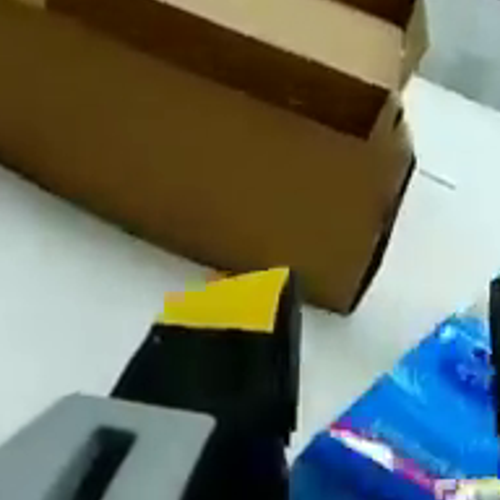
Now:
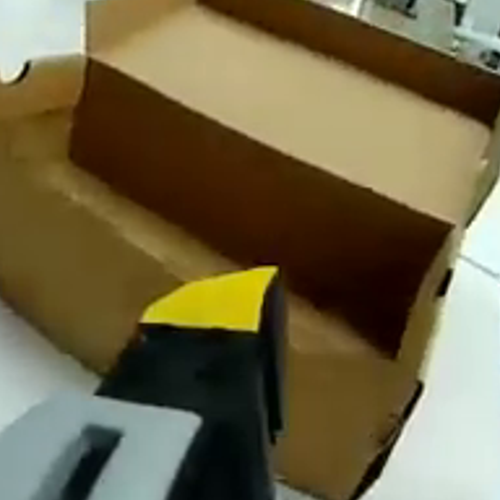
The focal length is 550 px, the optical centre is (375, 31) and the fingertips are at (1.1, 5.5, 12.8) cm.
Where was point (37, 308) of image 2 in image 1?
[35, 164]
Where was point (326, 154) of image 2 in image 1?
[276, 36]
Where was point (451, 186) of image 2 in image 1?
[382, 65]
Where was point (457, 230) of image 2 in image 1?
[394, 92]
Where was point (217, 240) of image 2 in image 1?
[198, 99]
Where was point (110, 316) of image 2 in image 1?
[110, 160]
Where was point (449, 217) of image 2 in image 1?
[385, 84]
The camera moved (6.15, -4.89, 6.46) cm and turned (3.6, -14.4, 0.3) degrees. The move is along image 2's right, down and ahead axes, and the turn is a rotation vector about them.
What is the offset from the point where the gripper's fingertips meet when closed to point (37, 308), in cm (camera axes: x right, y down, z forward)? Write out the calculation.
In image 1: (35, 164)
Lens distortion: too large to triangulate
Estimated depth ≈ 20.2 cm
Right of the camera ≈ -16.3 cm
Down from the camera ≈ 13.4 cm
Offset = (right, down, depth) - fingertips = (-16.3, 13.4, 20.2) - (1.1, 5.5, 12.8) = (-17.4, 7.9, 7.4) cm
Would closing now pinch that exact spot? no
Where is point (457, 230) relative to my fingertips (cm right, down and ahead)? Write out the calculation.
In image 1: (394, 92)
Lens distortion: too large to triangulate
Estimated depth ≈ 30.0 cm
Right of the camera ≈ 4.7 cm
Down from the camera ≈ 11.5 cm
Offset = (right, down, depth) - fingertips = (4.7, 11.5, 30.0) - (1.1, 5.5, 12.8) = (3.6, 6.0, 17.2) cm
Would closing now pinch that exact spot? no
